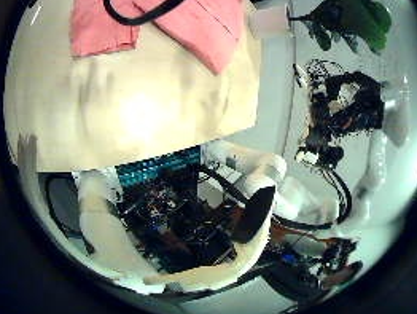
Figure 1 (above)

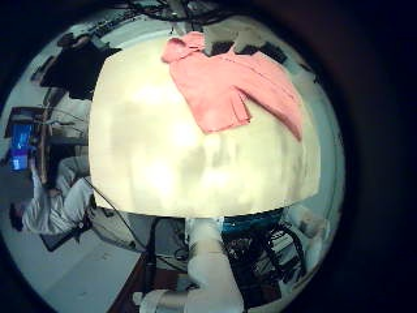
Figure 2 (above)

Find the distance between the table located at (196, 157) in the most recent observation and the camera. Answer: ~25.0 cm.
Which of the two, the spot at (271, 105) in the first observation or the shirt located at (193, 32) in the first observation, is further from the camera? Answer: The spot at (271, 105) in the first observation.
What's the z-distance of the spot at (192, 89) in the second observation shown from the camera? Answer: ~20.1 cm.
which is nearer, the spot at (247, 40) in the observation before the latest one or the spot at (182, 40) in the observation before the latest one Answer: The spot at (182, 40) in the observation before the latest one.
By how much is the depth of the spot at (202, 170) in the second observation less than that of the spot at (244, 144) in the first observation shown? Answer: 109.8 cm.
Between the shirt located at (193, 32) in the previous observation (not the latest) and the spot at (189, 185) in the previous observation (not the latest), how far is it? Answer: ~59.2 cm.
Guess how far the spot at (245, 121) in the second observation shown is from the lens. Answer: ~20.6 cm.
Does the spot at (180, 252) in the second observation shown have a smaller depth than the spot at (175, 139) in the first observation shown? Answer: No.
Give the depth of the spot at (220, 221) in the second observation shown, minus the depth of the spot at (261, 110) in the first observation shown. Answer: -75.7 cm.
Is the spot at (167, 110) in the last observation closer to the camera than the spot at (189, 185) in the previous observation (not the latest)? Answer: Yes.
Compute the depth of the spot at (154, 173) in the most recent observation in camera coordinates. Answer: ~27.8 cm.
